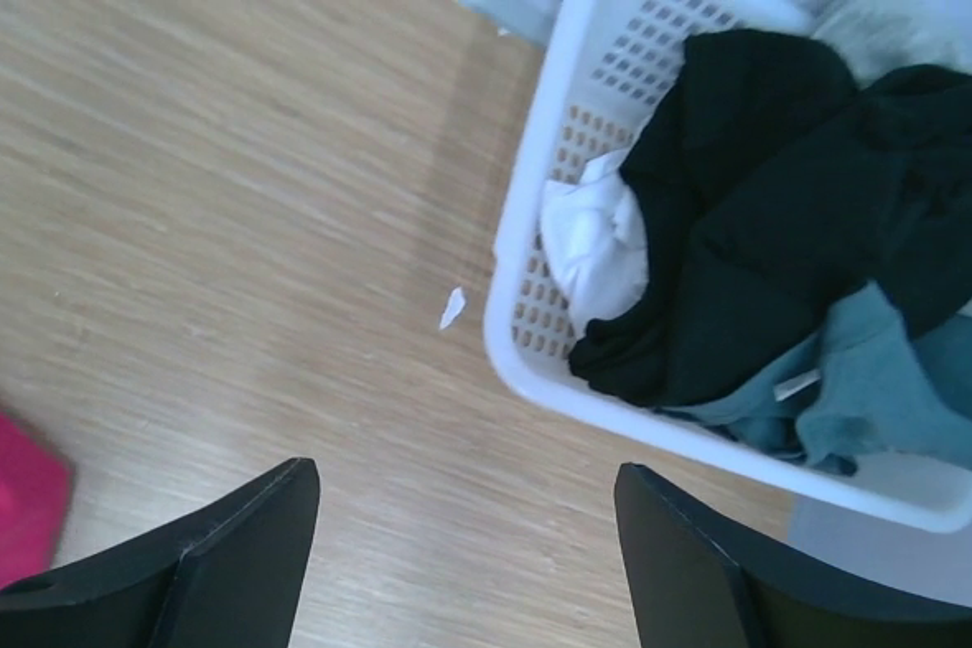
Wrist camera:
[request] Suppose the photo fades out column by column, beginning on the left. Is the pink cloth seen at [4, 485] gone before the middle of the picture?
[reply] Yes.
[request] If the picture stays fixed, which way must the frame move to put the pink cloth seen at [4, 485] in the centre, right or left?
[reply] Left.
